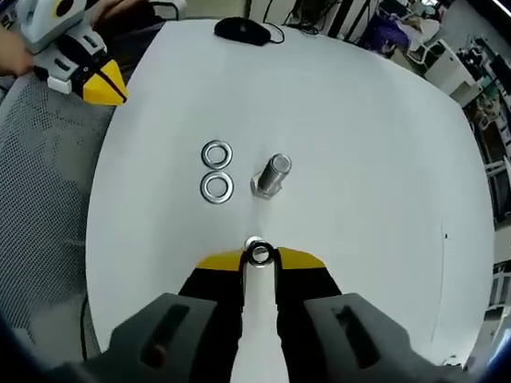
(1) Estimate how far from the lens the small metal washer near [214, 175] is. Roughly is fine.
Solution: ~21 cm
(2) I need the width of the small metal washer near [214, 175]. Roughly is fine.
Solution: ~4 cm
